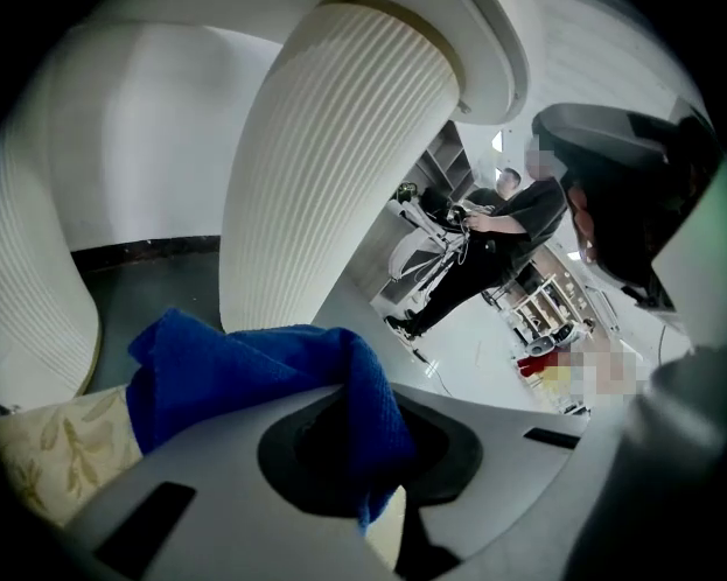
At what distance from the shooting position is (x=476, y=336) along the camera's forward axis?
7.137ft

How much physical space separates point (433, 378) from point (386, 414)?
146.4 cm

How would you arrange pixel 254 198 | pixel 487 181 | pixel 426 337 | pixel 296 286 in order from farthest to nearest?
1. pixel 487 181
2. pixel 426 337
3. pixel 296 286
4. pixel 254 198

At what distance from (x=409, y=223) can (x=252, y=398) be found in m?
0.83

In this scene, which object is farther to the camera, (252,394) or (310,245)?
(310,245)

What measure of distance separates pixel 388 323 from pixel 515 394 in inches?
93.29

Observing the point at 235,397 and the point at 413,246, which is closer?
the point at 235,397

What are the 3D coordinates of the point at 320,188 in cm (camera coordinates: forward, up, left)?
(21.2, 13.6, 5.7)

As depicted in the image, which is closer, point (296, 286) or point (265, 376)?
point (265, 376)

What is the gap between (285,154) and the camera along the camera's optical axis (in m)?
0.17

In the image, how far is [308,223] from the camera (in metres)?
0.25

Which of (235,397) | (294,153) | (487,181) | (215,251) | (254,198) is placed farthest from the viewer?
(487,181)

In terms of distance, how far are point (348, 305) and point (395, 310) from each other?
2.681 ft

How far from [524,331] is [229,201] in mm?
5752

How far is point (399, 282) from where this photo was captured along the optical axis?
151.3 centimetres

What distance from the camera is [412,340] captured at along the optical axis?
1.32 metres

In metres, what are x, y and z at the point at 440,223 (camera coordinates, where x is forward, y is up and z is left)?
(0.815, 0.338, -0.384)

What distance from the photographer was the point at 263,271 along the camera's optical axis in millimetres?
286

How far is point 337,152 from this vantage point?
0.18 m

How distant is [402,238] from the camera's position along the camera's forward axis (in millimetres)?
823

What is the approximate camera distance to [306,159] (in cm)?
18.1

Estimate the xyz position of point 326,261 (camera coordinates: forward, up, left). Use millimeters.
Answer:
(322, 54, 69)

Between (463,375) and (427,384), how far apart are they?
1108 millimetres
